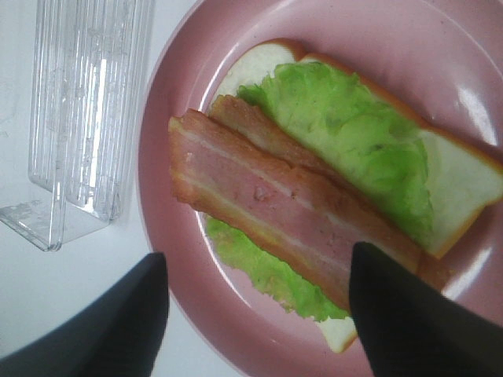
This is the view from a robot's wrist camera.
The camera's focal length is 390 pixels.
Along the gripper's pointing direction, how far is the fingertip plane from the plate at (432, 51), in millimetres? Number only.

64

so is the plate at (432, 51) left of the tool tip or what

No.

